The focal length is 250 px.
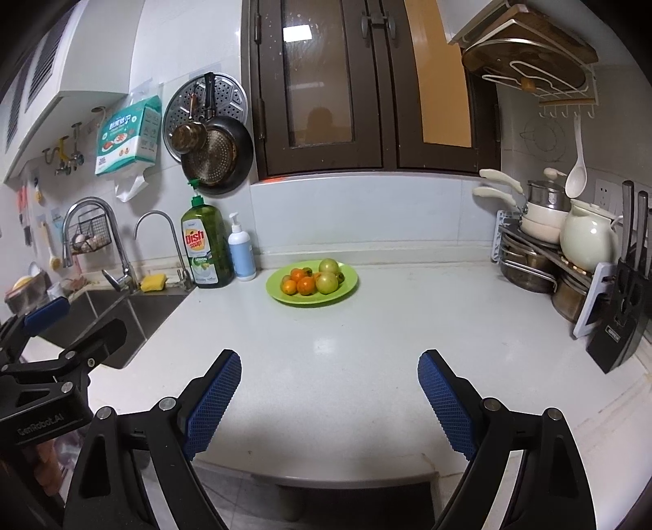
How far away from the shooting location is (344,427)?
27.4 centimetres

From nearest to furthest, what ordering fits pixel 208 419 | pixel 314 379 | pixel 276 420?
1. pixel 208 419
2. pixel 276 420
3. pixel 314 379

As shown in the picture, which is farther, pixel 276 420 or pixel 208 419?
pixel 276 420

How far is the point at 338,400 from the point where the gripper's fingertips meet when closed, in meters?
0.223

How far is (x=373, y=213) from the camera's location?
2.150 feet

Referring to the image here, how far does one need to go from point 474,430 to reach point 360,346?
13.83 inches

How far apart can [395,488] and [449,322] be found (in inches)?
12.80

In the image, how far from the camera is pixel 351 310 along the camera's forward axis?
1.668 feet

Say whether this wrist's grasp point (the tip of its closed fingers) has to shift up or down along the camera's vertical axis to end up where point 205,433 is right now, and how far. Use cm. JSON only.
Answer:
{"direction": "down", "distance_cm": 2.2}

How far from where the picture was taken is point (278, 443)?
0.254m

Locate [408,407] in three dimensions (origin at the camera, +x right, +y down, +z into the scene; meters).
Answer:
(0.104, 0.168, 0.289)

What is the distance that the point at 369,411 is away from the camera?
0.960 ft

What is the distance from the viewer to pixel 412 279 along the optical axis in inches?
23.96

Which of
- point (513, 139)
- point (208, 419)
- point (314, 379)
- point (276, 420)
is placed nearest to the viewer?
point (208, 419)

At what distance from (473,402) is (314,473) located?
23.0 centimetres

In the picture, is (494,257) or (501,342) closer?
(501,342)

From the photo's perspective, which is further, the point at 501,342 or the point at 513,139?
the point at 513,139

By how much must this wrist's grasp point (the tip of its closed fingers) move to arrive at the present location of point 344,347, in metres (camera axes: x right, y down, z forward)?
(0.024, 0.076, 0.281)

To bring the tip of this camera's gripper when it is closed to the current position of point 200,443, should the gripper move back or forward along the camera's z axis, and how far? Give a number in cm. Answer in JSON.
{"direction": "back", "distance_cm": 6.1}

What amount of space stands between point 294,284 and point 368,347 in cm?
23.7

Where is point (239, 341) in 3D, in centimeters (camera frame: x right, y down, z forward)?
(-16.7, 11.3, 43.8)

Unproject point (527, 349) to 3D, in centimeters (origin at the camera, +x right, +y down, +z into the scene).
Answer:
(36.0, 12.5, 33.8)

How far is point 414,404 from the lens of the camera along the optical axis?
293 mm

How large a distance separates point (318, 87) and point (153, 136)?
513mm

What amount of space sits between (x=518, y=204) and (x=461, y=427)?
27.24 inches

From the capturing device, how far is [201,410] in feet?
0.247

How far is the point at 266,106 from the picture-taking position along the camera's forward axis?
584mm
